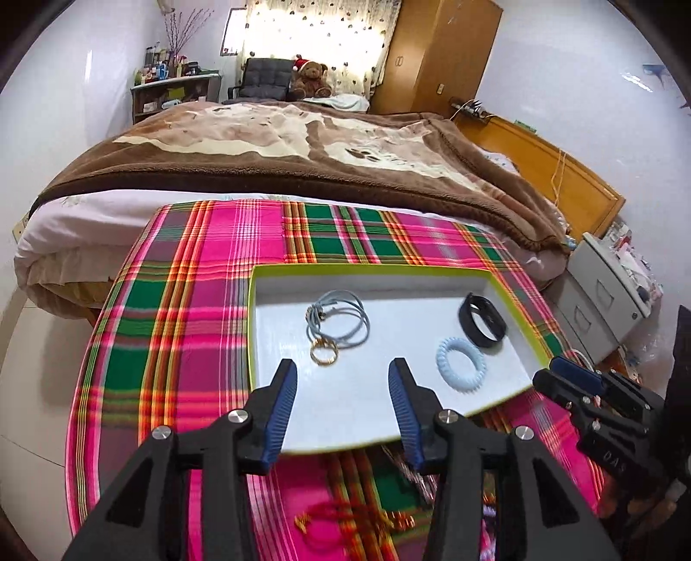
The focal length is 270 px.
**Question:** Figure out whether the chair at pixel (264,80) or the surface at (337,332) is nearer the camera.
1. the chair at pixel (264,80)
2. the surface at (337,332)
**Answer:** 2.

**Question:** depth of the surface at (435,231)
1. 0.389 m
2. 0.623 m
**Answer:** 1.

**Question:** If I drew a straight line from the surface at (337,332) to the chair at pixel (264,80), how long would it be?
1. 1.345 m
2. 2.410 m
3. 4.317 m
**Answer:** 2.

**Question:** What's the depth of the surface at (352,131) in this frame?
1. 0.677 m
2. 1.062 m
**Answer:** 2.

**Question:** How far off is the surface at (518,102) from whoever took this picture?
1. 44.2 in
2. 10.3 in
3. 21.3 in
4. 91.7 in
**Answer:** 1.

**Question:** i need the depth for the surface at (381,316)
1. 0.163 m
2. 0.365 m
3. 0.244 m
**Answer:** 3.

